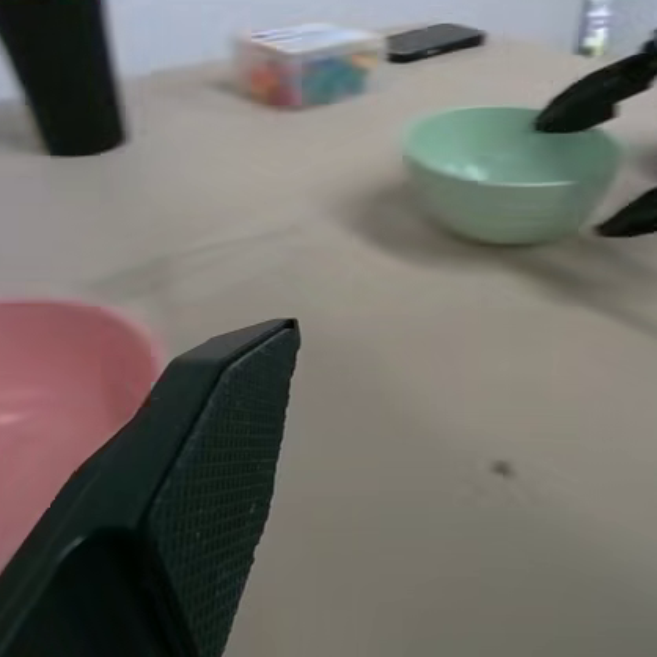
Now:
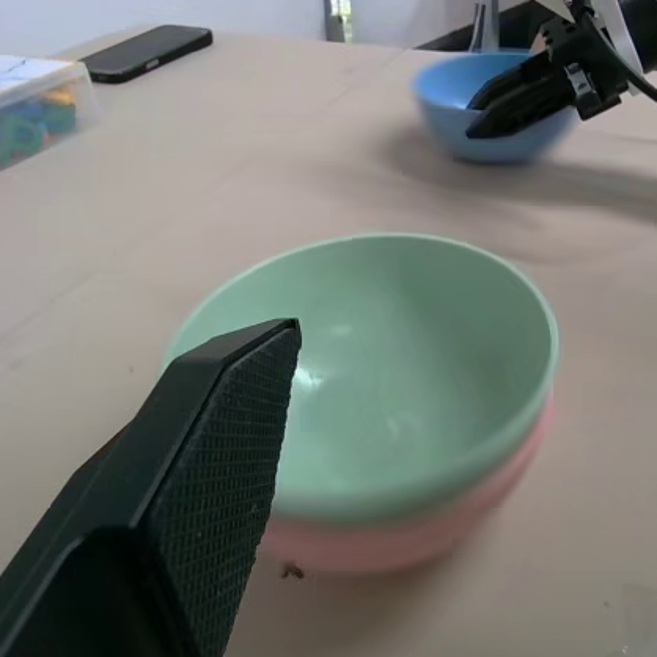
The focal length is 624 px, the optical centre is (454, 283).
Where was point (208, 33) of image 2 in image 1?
[479, 35]
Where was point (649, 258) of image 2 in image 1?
out of view
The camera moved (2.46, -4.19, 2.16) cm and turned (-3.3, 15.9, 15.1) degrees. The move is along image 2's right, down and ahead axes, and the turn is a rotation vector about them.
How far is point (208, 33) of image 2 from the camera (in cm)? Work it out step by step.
Match in image 1: (479, 35)
Lens distortion: small
With the camera's turn undone = (479, 35) rotated by (3.3, -15.9, -15.1) degrees = (227, 7)
Shift in y = 7 - 33 = -26 px
Pixels from centre = 7 - 283 = -276 px
Depth = (focal length * move down - pixels from centre * move ahead) / shift = (624 * (-4.19) - (-276) * 2.16) / (-26) = (-2614.56 - (-596.16)) / (-26) = -2018.4 / (-26) = 77.6 cm
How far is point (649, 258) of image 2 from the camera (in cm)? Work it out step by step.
Match in image 1: out of view, so can't triangulate
Depth ~ 37.8 cm
